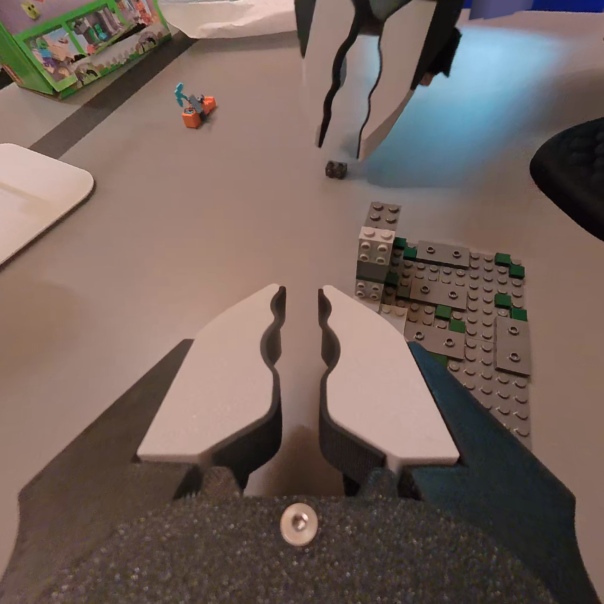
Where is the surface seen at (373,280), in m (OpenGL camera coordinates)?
(0.040, 0.012, -0.172)

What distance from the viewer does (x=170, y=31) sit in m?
0.469

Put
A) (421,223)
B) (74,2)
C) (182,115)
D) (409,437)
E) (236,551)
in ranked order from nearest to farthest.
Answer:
1. (236,551)
2. (409,437)
3. (421,223)
4. (182,115)
5. (74,2)

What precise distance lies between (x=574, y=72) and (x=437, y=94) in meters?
0.140

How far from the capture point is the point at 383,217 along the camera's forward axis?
16.1 centimetres

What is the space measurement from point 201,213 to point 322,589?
0.828ft

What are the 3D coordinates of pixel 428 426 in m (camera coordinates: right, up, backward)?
(0.029, -0.028, -0.068)

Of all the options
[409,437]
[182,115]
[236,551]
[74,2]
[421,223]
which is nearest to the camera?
[236,551]

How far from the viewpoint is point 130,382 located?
7.09 inches

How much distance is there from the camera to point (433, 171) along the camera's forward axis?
0.256 meters

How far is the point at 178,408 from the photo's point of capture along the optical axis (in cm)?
7.1

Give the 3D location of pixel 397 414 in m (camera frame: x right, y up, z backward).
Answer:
(0.022, -0.026, -0.071)

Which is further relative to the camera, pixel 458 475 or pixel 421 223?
pixel 421 223

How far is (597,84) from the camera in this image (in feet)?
0.989

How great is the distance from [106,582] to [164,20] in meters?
0.602

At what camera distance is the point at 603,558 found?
12.1 centimetres

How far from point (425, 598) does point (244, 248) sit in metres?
0.212

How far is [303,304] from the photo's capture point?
0.199 metres

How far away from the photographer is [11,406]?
0.178m

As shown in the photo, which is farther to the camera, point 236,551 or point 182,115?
point 182,115

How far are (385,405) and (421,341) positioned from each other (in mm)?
111

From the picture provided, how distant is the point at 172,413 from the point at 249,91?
1.266ft
